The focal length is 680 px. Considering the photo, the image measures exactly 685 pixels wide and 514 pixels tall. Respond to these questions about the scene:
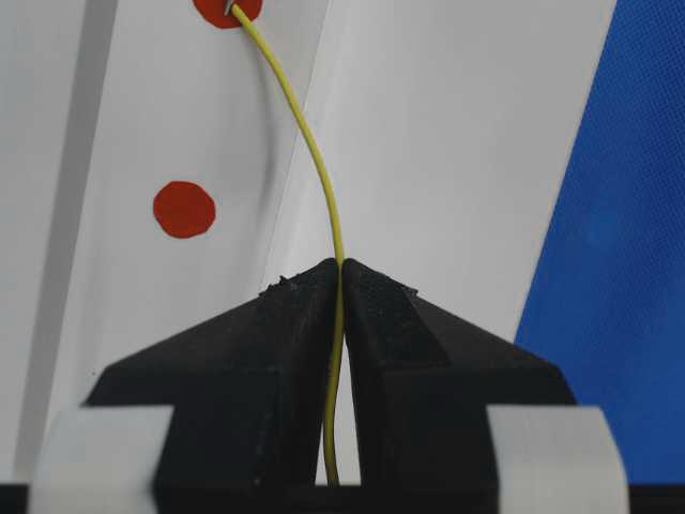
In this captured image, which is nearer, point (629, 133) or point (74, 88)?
point (74, 88)

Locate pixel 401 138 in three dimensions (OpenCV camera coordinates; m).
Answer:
(0.023, -0.037, 0.219)

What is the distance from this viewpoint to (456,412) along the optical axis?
69 millimetres

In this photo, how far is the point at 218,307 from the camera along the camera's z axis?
20.0cm

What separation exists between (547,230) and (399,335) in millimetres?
150

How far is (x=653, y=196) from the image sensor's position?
0.230 metres

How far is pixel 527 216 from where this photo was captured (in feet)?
0.749

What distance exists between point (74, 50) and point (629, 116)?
0.175m

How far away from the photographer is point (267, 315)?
105mm

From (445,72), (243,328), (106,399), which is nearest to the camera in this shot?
(106,399)

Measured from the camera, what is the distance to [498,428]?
6.7cm

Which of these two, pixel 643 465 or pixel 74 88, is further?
pixel 643 465

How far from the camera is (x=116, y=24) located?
0.179 meters

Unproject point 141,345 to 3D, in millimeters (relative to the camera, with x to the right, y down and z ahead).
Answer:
(-56, 27, 202)

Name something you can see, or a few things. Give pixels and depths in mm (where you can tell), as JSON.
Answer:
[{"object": "solder", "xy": [323, 176]}, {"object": "white board", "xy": [451, 127], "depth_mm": 220}]

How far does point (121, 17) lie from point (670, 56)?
6.71 inches

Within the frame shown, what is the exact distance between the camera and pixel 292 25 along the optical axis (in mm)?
180

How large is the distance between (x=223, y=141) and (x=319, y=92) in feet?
0.128
